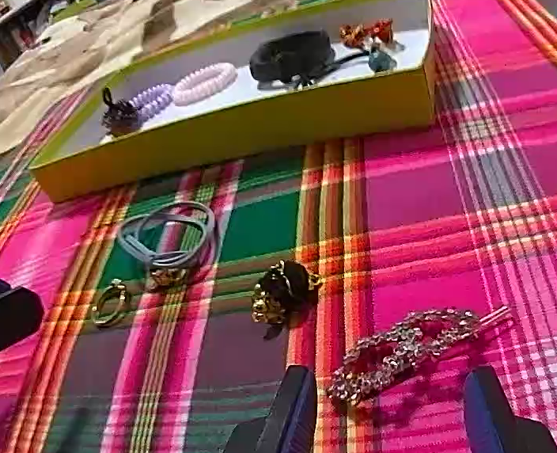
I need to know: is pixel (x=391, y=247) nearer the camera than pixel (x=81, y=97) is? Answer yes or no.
yes

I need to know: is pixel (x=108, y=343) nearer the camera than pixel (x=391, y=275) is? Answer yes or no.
no

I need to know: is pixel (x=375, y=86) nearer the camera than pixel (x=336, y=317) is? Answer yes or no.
no

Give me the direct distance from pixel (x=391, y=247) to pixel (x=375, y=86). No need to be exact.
8 cm

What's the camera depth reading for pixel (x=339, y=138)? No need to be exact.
25 cm

